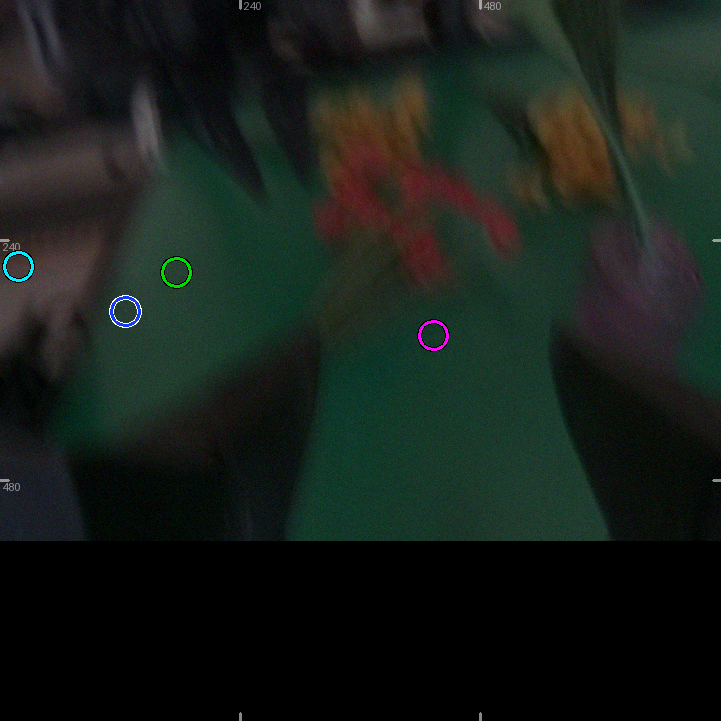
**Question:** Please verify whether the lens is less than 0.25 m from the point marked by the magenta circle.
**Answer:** no

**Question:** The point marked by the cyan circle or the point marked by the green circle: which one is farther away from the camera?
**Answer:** Farther: the point marked by the cyan circle

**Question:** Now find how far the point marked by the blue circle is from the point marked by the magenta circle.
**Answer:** Roughly 0.249 m.

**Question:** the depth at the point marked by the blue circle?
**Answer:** Around 0.399 m.

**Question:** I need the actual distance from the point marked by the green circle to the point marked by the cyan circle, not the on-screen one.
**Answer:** About 1.896 m.

